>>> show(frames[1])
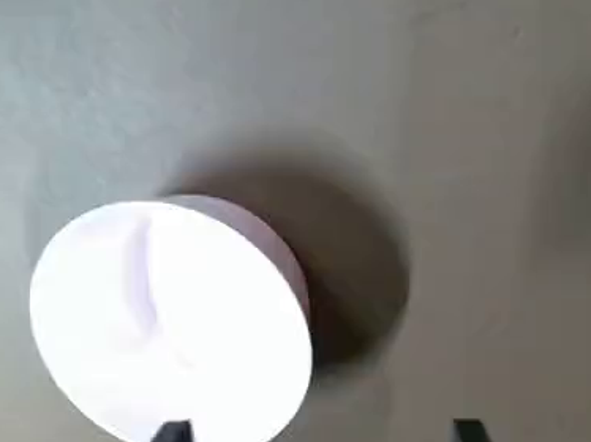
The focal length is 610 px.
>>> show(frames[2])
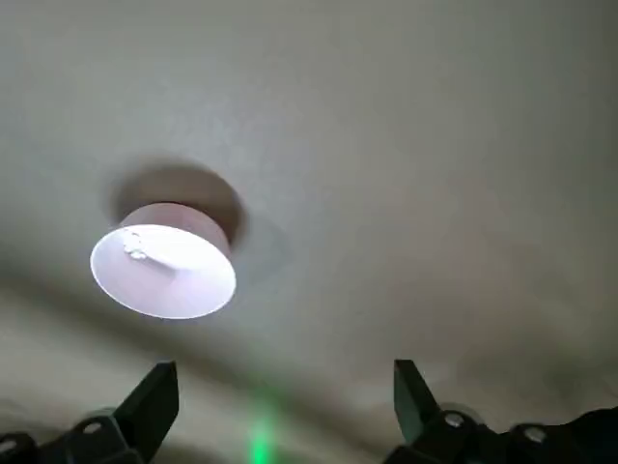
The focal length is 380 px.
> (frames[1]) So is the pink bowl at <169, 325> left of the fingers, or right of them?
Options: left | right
left
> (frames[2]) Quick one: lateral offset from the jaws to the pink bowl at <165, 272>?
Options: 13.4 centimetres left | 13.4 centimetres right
13.4 centimetres left
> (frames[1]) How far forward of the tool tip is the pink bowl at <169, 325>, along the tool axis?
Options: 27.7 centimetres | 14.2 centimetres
14.2 centimetres
